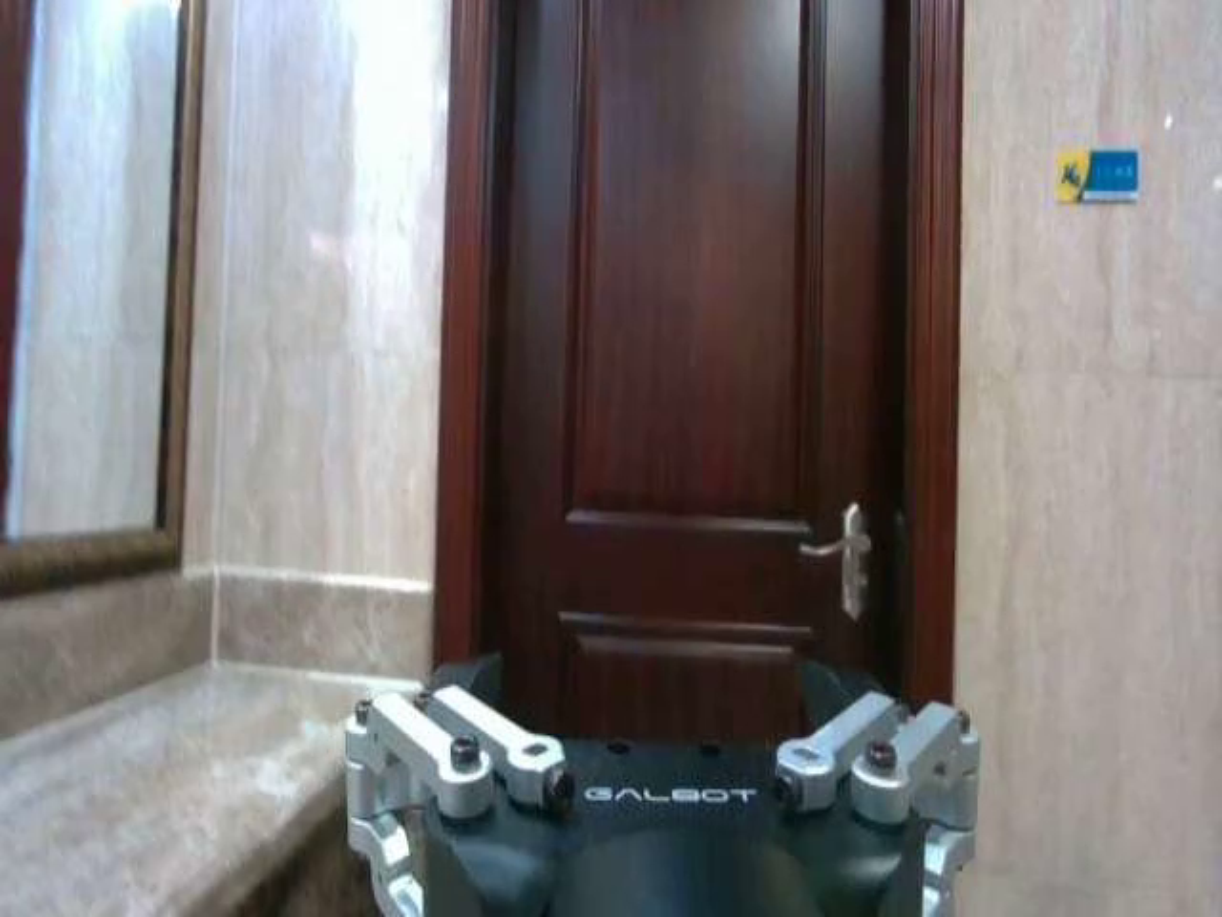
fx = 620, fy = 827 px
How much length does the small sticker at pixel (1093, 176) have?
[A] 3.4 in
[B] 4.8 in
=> B
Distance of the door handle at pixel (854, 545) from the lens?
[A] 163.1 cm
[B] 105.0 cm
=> B
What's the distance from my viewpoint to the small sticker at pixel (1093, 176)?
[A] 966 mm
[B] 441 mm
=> A
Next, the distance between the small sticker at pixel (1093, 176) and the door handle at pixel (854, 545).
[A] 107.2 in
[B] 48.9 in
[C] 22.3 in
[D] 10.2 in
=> C
